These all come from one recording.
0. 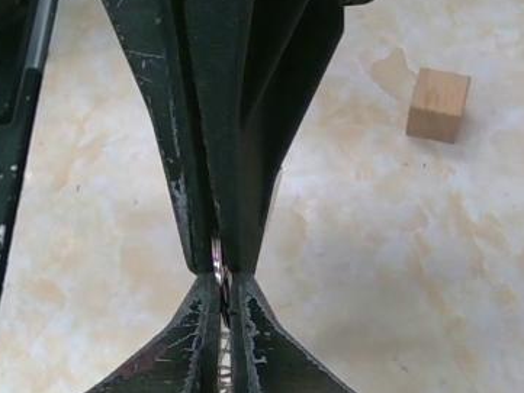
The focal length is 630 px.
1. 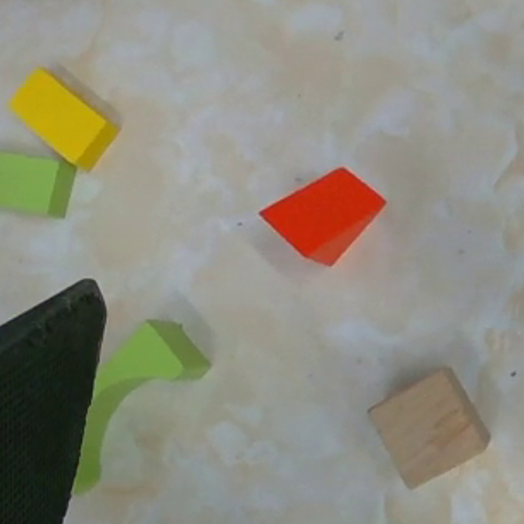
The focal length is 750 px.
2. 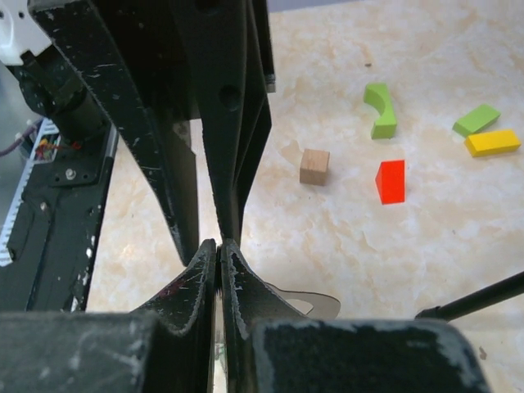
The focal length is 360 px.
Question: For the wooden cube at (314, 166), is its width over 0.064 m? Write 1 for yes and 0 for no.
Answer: 0

